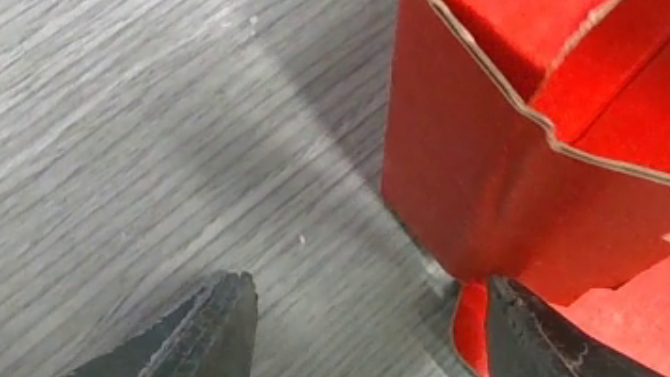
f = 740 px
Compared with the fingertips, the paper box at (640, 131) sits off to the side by 66 mm to the right.
